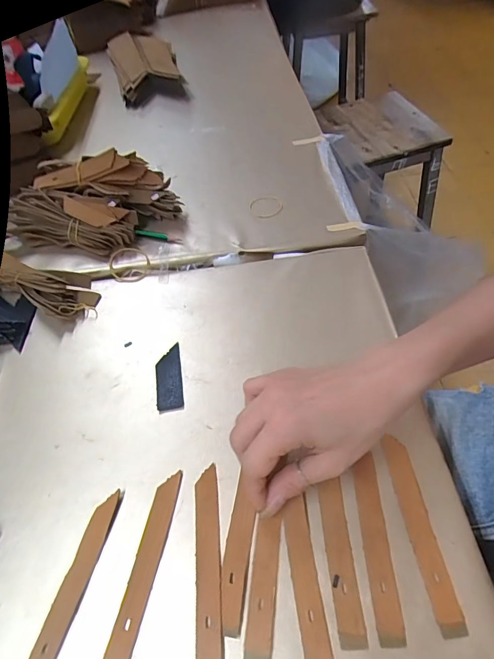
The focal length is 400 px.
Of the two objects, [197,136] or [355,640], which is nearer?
[355,640]

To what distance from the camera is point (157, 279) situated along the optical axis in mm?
434

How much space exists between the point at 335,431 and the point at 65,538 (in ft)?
0.682

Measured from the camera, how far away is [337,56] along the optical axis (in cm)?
237.0

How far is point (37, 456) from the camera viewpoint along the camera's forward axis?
0.328 metres

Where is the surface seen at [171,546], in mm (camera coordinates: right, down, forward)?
(-52, 149, 279)

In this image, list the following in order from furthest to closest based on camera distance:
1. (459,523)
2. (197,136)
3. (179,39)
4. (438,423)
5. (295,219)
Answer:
(179,39), (197,136), (295,219), (438,423), (459,523)

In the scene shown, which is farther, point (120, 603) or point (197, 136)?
point (197, 136)

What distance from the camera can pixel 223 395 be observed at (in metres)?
0.348

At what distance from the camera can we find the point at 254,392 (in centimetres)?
30.3

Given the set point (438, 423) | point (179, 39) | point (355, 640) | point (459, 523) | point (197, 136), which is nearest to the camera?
point (355, 640)

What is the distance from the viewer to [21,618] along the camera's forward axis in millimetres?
263

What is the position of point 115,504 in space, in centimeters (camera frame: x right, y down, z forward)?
(-9.7, 12.9, 29.8)

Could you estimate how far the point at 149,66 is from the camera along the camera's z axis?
0.692m

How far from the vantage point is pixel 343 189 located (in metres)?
0.488

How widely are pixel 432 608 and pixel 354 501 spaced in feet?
0.240

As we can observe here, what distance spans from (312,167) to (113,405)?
0.406 metres

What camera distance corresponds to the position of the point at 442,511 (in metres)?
0.282

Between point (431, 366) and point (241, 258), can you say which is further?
point (241, 258)

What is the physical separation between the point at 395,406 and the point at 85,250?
0.364m

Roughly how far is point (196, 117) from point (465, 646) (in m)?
0.688

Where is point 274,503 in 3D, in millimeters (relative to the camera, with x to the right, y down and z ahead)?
(19, 118, 275)

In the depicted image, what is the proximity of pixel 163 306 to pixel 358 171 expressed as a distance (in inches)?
16.43
